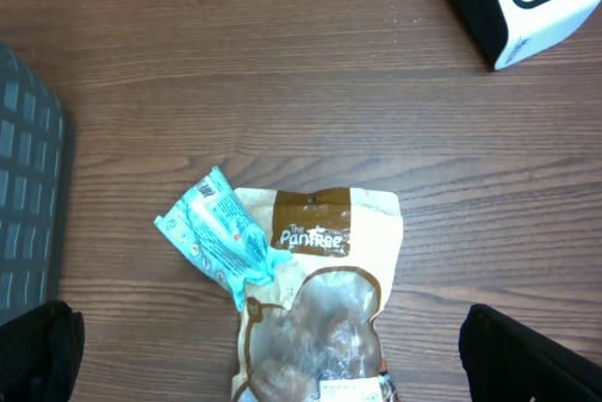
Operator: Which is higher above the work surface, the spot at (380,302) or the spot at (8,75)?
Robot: spot at (8,75)
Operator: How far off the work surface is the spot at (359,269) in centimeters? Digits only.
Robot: 2.4
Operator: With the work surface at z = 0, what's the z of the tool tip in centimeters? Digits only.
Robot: 26.9
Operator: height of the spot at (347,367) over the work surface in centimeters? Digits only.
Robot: 3.7
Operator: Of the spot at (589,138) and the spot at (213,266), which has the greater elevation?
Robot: spot at (213,266)
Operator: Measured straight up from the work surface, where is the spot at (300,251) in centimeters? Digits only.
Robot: 2.7
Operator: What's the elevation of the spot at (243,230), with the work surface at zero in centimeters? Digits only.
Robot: 4.8
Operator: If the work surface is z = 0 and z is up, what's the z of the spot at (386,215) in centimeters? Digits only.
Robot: 2.5
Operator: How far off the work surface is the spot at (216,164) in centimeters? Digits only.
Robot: 0.0
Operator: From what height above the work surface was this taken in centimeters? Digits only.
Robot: 36.8
